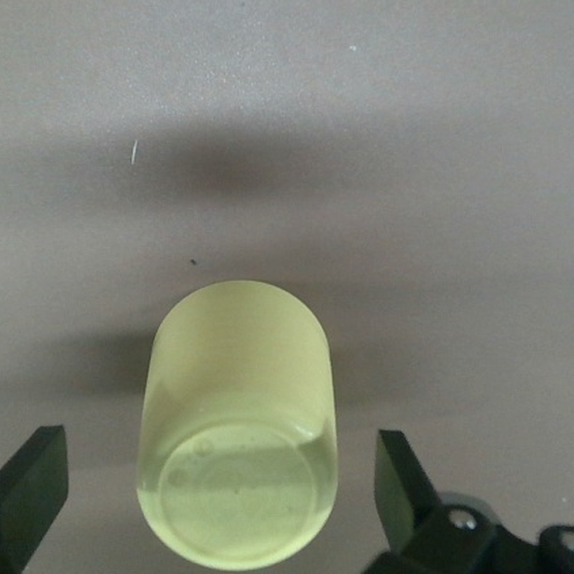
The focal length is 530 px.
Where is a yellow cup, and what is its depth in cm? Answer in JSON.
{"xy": [238, 428], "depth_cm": 13.6}
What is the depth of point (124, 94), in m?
0.20
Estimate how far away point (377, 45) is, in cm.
19.9
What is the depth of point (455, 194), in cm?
21.1
